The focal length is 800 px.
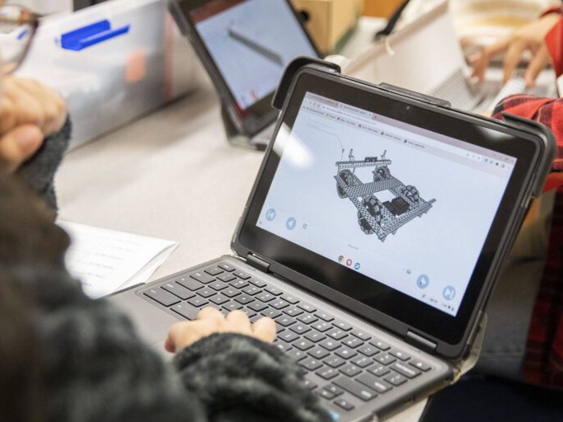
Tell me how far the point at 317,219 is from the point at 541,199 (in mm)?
458

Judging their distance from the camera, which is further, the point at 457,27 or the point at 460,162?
the point at 457,27

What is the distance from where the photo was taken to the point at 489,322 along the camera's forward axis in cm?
110

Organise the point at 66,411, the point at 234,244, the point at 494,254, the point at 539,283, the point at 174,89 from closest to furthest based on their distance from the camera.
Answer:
the point at 66,411 → the point at 494,254 → the point at 234,244 → the point at 539,283 → the point at 174,89

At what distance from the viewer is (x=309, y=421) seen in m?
0.54

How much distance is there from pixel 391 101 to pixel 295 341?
0.85ft

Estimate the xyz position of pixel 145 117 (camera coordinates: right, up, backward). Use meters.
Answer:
(-0.24, 0.17, -1.41)

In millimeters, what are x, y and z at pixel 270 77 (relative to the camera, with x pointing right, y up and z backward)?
(-18, 228, -1360)

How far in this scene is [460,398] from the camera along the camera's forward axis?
41.8 inches

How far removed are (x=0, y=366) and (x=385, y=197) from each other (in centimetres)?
49

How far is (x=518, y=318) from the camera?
1.11m

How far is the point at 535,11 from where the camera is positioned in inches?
66.2

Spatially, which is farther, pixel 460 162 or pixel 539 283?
pixel 539 283

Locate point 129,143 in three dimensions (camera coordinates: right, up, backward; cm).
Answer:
(-25, 11, -129)

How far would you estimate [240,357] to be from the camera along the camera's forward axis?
57 centimetres

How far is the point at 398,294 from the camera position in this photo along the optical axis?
0.76 meters

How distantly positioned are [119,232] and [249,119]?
0.38 meters

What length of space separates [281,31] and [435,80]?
0.93 ft

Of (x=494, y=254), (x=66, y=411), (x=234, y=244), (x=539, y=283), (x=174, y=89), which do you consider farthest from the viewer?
(x=174, y=89)

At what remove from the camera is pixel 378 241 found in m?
0.78

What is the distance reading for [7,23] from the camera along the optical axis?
0.58m

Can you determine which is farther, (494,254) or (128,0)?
(128,0)

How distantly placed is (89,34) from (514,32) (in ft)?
2.53
